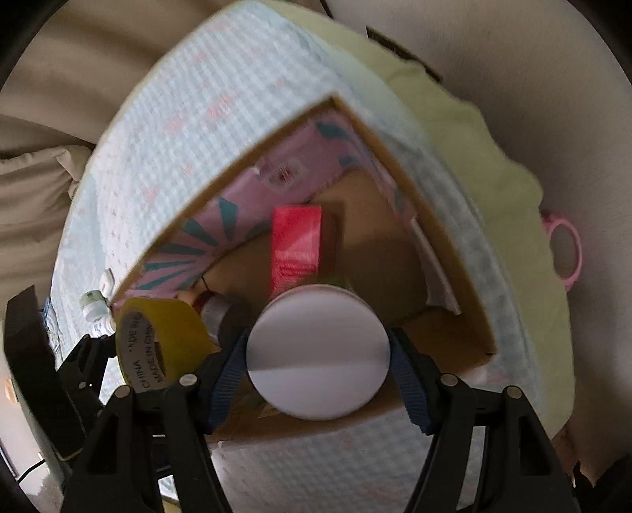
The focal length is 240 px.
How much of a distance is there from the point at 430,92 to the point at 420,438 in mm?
378

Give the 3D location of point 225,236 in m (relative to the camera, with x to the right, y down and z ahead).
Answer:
(-0.085, -0.030, 0.213)

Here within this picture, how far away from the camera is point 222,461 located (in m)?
0.284

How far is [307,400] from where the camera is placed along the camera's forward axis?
107 millimetres

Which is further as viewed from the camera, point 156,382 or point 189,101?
point 189,101

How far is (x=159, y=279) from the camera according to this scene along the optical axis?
0.218 meters

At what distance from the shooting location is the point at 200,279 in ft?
0.884

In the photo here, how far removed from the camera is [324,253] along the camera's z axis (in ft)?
0.638

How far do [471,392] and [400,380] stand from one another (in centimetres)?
3.3

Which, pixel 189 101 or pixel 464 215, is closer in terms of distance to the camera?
pixel 464 215

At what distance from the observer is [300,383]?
10.6 centimetres

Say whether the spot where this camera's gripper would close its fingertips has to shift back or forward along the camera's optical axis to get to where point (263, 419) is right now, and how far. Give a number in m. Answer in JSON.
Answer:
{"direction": "forward", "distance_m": 0.030}

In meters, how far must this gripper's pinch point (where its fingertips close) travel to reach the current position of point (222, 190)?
0.112

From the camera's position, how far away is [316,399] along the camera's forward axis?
10.6cm

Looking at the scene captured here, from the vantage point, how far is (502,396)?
0.062 meters

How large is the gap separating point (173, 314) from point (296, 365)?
0.299 feet

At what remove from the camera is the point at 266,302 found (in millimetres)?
242

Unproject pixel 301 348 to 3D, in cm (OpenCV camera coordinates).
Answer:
(-0.7, 3.5, 10.4)

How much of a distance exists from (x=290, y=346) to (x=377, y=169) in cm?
11.3

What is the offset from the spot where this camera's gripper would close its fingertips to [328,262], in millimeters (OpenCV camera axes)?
(8, -42, 72)

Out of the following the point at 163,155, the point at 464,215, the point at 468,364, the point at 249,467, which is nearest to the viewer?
the point at 468,364

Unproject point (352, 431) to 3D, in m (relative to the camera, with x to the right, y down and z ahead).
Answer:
(0.038, 0.175, 0.218)

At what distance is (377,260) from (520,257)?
143 mm

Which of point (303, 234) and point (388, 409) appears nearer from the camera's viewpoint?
point (388, 409)

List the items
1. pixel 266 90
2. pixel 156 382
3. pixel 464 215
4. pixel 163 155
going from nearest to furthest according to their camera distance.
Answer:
1. pixel 156 382
2. pixel 464 215
3. pixel 266 90
4. pixel 163 155

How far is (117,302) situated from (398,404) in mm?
294

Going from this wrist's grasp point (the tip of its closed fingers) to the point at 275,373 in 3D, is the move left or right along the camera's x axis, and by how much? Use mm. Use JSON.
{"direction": "left", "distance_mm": 21}
